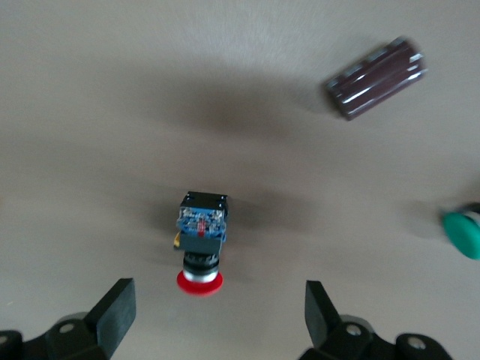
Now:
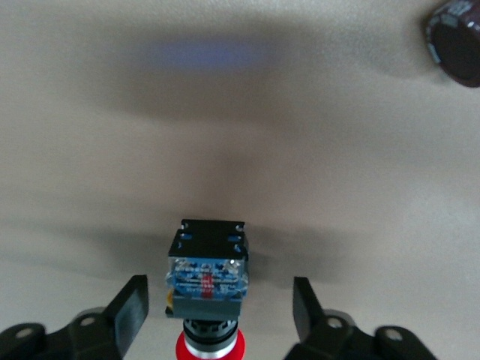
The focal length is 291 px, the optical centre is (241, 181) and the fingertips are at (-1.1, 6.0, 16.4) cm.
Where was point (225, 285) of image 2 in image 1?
[212, 227]
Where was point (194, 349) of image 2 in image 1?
[189, 273]
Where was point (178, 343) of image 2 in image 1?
[178, 274]
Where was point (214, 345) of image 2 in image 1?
[203, 271]
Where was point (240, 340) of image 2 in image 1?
[219, 277]
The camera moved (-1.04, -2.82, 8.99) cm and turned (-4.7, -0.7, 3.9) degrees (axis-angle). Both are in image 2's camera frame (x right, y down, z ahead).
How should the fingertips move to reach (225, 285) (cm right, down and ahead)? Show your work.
In image 1: (212, 227)
Lens distortion: small
Corrected for the turn = (212, 227) rotated by (4.7, 0.7, -3.9) degrees = (218, 204)
Shift in y = 204 − 285 = -81 px
Pixels from centre = 204 − 181 = 23 px
Depth = (focal length × move down − pixels from centre × move ahead) / shift = (291 × (-2.82) − 23 × 8.99) / (-81) = (-820.62 − 206.77) / (-81) = -1027.39 / (-81) = 12.7 cm
Right of the camera = (x − centre x) × depth / focal length = (225 − 241) × 12.7 / 291 = -0.7 cm
Down from the camera = (y − centre y) × depth / focal length = (285 − 181) × 12.7 / 291 = 4.5 cm
From the fingertips = (right, down, depth) − fingertips = (-0.7, 4.5, 12.7) − (-1.1, 6.0, 16.4) = (0.4, -1.5, -3.7) cm
If I closed now, would that point be between the fingertips? no
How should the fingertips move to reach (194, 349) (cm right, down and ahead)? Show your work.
In image 1: (189, 273)
Lens distortion: small
Corrected for the turn = (189, 273) rotated by (4.7, 0.7, -3.9) degrees = (199, 250)
Shift in y = 250 − 349 = -99 px
Pixels from centre = 250 − 181 = 69 px
Depth = (focal length × move down − pixels from centre × move ahead) / shift = (291 × (-2.82) − 69 × 8.99) / (-99) = (-820.62 − 620.31) / (-99) = -1440.93 / (-99) = 14.6 cm
Right of the camera = (x − centre x) × depth / focal length = (194 − 241) × 14.6 / 291 = -2.4 cm
Down from the camera = (y − centre y) × depth / focal length = (349 − 181) × 14.6 / 291 = 8.4 cm
From the fingertips = (right, down, depth) − fingertips = (-2.4, 8.4, 14.6) − (-1.1, 6.0, 16.4) = (-1.3, 2.4, -1.8) cm
If I closed now, would that point be between the fingertips? no
